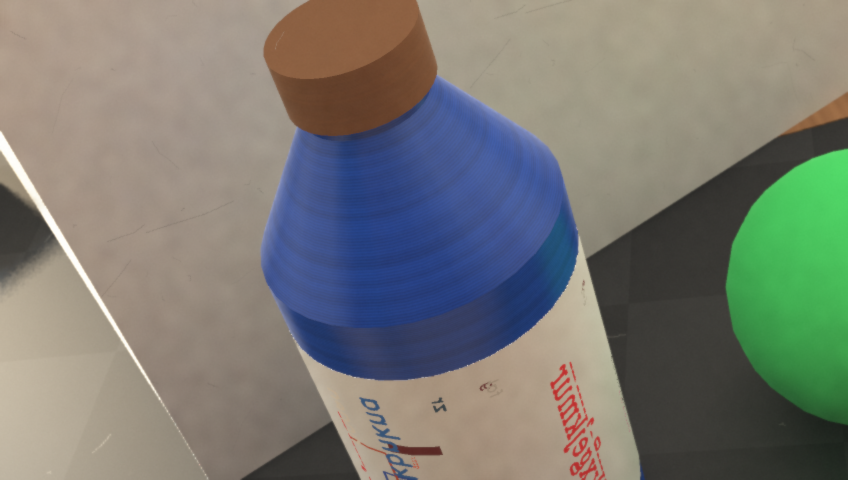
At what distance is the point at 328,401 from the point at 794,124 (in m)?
0.207

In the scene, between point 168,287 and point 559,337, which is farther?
point 168,287

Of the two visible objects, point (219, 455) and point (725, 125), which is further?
point (725, 125)

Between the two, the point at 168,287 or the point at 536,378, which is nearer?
the point at 536,378

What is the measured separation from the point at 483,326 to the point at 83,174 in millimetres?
109

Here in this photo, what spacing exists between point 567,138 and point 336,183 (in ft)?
0.465

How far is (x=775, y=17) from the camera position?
1.324 ft

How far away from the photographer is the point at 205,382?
1.184 ft

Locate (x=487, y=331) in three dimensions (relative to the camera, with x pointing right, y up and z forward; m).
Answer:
(0.012, -0.018, 0.262)

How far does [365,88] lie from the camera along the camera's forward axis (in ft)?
0.799

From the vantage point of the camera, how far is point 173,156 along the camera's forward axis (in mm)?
324

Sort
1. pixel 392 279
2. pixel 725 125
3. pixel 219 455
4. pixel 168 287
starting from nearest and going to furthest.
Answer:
pixel 392 279, pixel 168 287, pixel 219 455, pixel 725 125

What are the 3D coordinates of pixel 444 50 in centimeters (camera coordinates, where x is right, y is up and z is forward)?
(0.5, 4.8, 34.9)

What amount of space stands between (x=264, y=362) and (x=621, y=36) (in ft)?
0.433

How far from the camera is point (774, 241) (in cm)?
31.2

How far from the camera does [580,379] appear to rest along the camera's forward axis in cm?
28.7

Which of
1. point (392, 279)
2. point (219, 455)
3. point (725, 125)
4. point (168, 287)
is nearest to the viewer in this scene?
point (392, 279)

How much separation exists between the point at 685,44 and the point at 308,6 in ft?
0.529

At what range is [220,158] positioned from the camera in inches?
13.03

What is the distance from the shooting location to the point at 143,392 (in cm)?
42.2

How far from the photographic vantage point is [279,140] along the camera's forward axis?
1.105ft

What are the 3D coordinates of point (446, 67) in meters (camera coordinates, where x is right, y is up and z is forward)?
(0.006, 0.044, 0.352)

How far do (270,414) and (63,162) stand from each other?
0.334 feet
